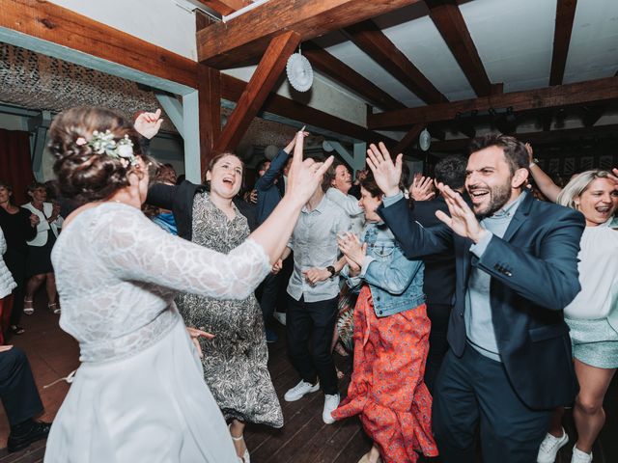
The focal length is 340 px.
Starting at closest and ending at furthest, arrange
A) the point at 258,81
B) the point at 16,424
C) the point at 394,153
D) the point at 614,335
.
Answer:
1. the point at 614,335
2. the point at 16,424
3. the point at 258,81
4. the point at 394,153

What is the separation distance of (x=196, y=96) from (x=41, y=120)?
438 cm

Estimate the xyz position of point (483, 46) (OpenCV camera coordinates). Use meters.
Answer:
(1.98, -2.10, 3.85)

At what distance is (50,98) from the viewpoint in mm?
4590

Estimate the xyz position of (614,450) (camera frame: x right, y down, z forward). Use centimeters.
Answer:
(184, 133, 205)

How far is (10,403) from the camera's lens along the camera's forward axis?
2.08m

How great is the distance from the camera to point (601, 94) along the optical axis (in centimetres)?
471

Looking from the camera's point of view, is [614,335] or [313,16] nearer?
[614,335]

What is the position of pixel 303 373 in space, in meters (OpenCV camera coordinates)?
(-0.04, 1.07, 2.54)

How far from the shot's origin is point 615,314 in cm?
173

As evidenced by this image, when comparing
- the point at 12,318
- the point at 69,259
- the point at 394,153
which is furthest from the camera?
the point at 394,153

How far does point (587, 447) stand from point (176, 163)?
31.9ft

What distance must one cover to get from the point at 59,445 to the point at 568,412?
3.08 m

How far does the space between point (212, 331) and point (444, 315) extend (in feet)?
4.36

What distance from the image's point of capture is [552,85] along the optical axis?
500cm

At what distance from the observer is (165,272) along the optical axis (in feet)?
2.65

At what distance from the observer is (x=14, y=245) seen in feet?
13.1

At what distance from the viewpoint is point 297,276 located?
2355mm

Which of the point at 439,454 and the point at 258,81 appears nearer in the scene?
the point at 439,454

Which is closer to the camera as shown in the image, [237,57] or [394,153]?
[237,57]

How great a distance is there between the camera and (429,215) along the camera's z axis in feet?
6.68

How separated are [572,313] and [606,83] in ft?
15.3

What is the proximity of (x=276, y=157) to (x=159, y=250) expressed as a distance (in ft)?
5.78
